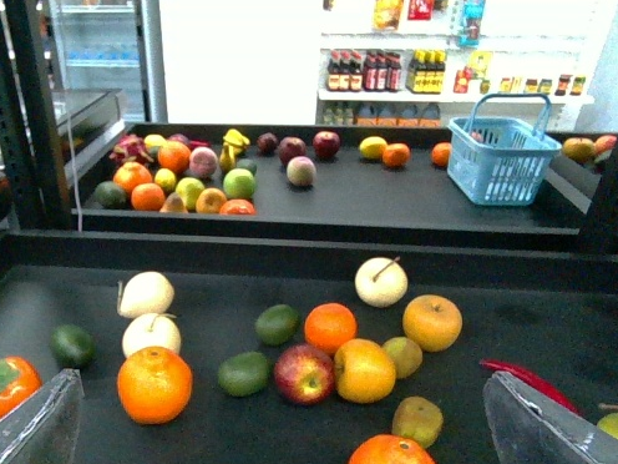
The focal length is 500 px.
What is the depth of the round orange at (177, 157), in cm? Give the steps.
Physical span ≈ 9.4 cm
Edge pixels: (159, 148), (188, 163)
Span in pixels = √((188 − 159)² + (163 − 148)²) = 33 px
Depth = focal length × physical span ÷ span in pixels = 500 × 9.4 ÷ 33 = 142.4 cm
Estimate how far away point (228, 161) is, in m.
1.463
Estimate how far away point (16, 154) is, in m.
0.901
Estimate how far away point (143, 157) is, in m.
1.424
